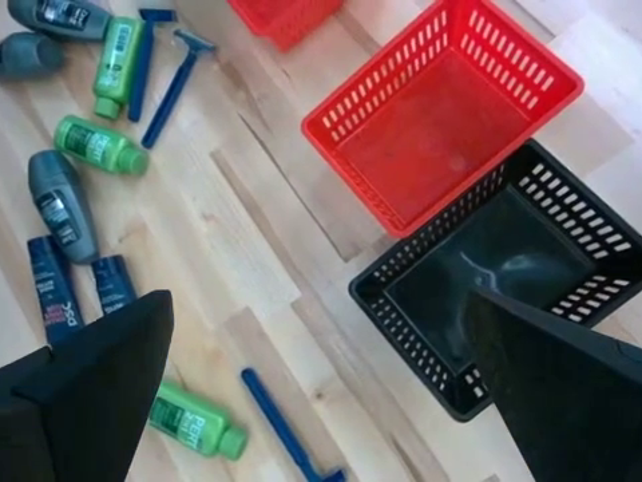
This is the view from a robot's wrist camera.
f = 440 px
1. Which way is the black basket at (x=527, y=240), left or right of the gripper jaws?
right
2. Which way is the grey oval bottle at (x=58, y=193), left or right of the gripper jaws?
left
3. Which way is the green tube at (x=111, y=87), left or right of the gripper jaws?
left
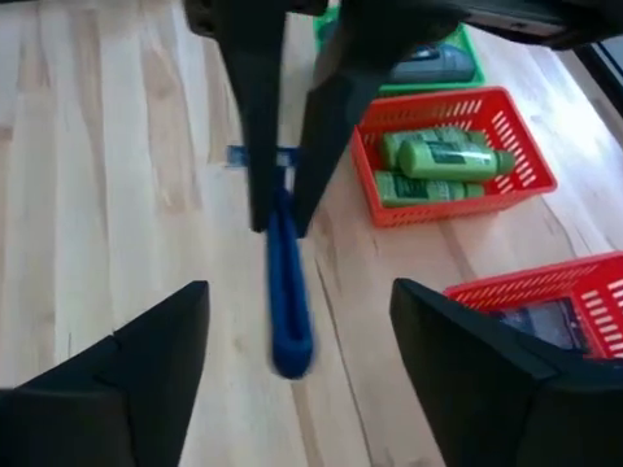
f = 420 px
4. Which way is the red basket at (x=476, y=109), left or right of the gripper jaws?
right
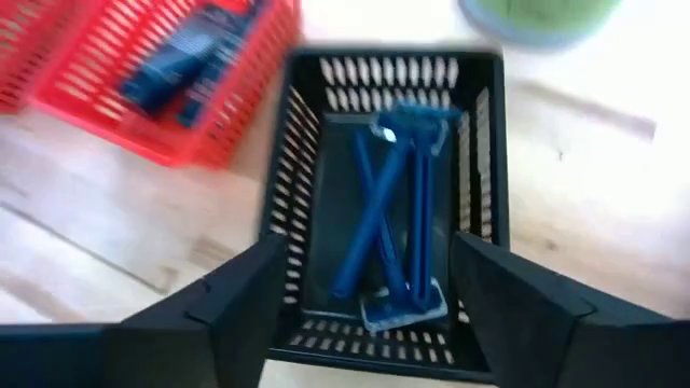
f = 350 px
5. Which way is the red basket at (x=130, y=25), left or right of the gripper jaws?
left
